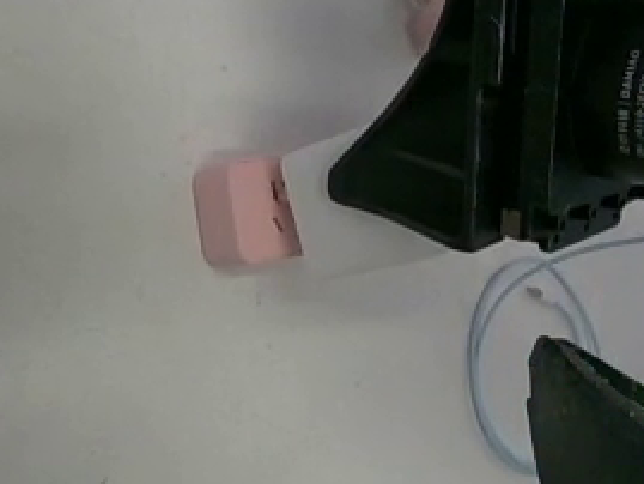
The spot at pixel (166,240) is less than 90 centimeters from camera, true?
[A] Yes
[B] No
[A]

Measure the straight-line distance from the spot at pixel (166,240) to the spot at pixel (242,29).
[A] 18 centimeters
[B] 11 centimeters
[B]

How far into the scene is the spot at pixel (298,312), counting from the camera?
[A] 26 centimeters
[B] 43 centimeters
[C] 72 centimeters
[B]

